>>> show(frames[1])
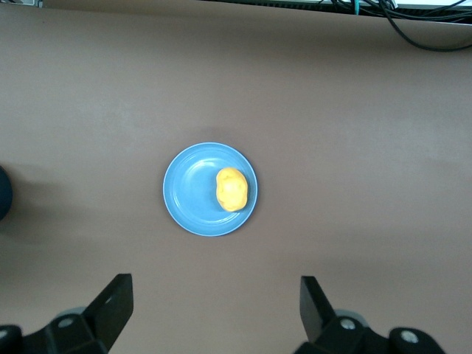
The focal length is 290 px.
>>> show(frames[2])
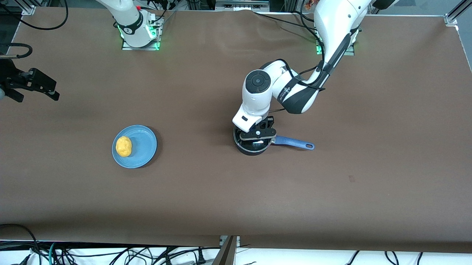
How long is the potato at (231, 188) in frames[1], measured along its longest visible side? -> ~0.091m
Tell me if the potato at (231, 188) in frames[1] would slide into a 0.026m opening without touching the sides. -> no
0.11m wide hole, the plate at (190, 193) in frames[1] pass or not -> no
